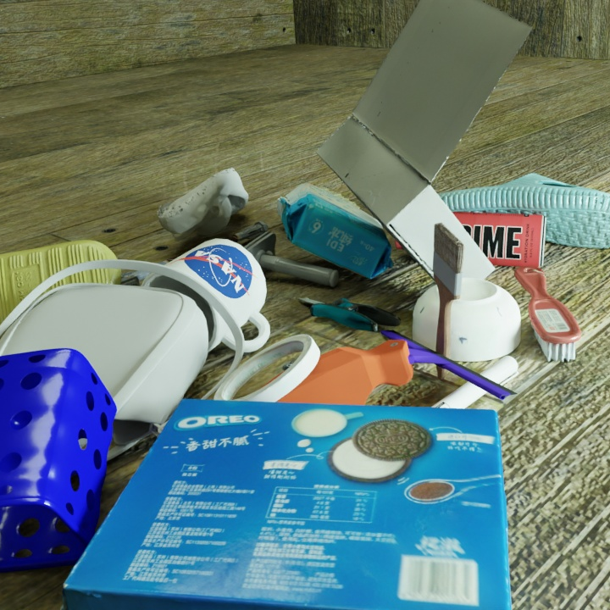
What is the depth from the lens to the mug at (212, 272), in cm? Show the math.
Edges: (174, 258), (264, 345)
Real span across the view ≈ 12.3 cm
Span in the image = √((264 - 174)² + (345 - 258)²) = 125 px
Focal length ≈ 780 px
Depth = focal length · real span / span in the image = 780 · 12.3 / 125 = 76.8 cm
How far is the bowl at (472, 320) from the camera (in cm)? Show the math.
Edges: (412, 320), (520, 320)
Real span across the view ≈ 10.5 cm
Span in the image = 520 - 412 = 108 px
Depth = focal length · real span / span in the image = 780 · 10.5 / 108 = 75.8 cm
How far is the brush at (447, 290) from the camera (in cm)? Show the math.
Edges: (449, 229), (445, 356)
Real span across the view ≈ 10.7 cm
Span in the image = √((449 - 445)² + (356 - 229)²) = 127 px
Depth = focal length · real span / span in the image = 780 · 10.7 / 127 = 65.7 cm
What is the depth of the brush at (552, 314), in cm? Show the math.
Edges: (531, 267), (569, 361)
Real span across the view ≈ 10.0 cm
Span in the image = √((569 - 531)² + (361 - 267)²) = 101 px
Depth = focal length · real span / span in the image = 780 · 10.0 / 101 = 77.2 cm
